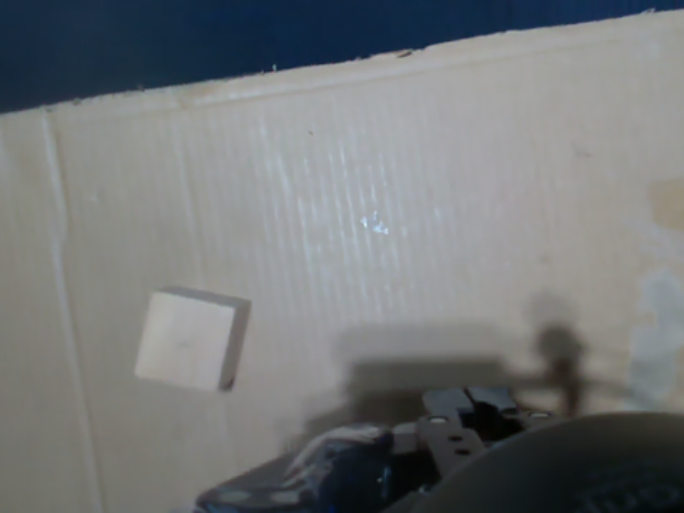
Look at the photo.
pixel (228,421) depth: 41 cm.
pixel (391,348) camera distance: 41 cm.
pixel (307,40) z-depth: 41 cm.
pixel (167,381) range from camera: 39 cm.
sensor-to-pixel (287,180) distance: 41 cm.
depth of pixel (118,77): 41 cm.
